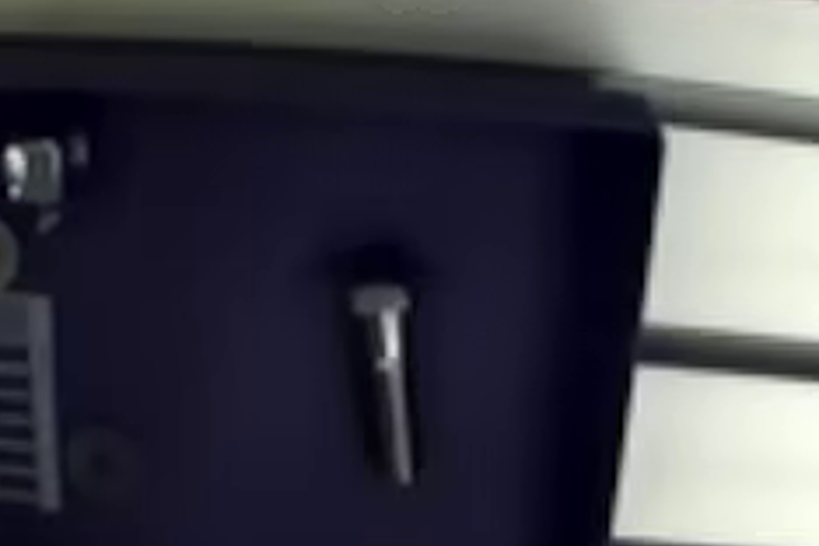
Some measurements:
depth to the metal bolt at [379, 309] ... 24.4 cm
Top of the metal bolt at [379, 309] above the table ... 2.3 cm
